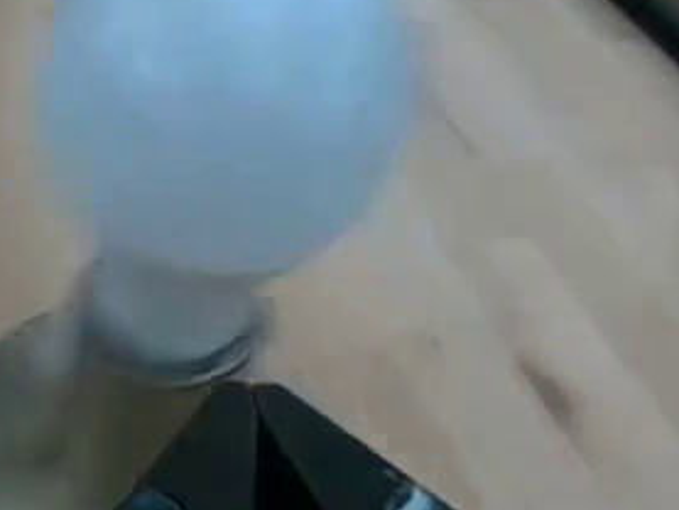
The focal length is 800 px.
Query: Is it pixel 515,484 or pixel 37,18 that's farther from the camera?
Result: pixel 37,18
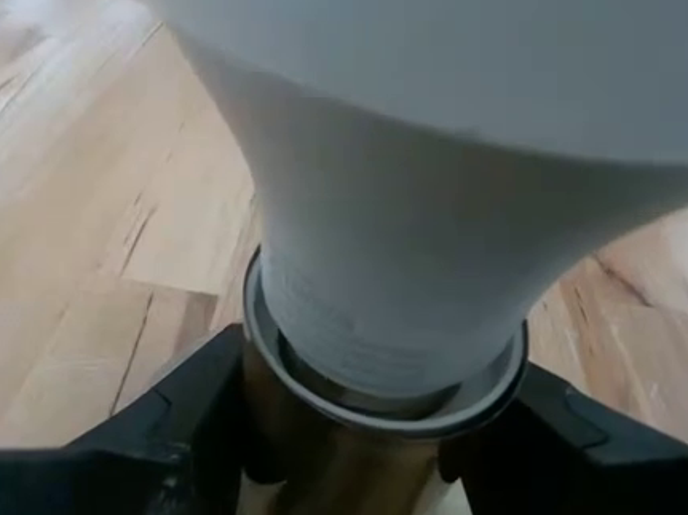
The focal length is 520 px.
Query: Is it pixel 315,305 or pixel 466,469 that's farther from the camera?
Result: pixel 466,469
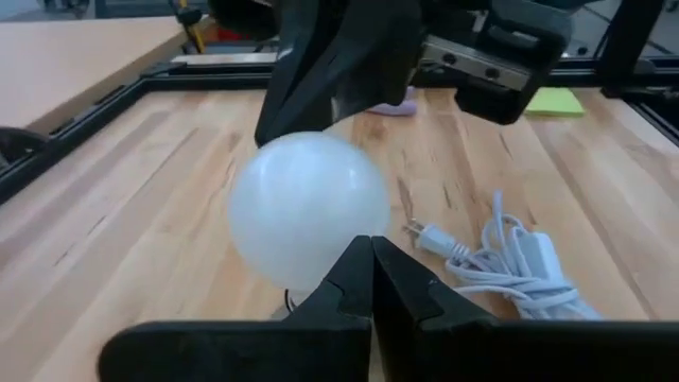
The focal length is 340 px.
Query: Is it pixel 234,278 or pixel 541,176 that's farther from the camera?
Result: pixel 541,176
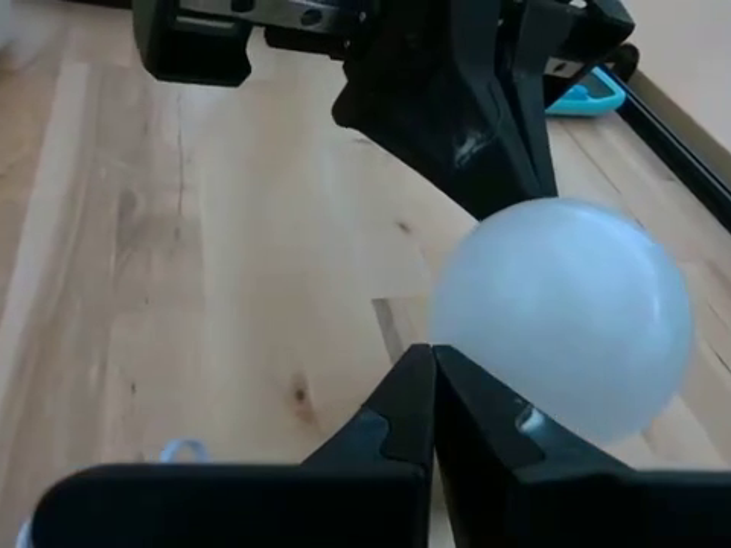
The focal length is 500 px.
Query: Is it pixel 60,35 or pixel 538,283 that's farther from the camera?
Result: pixel 60,35
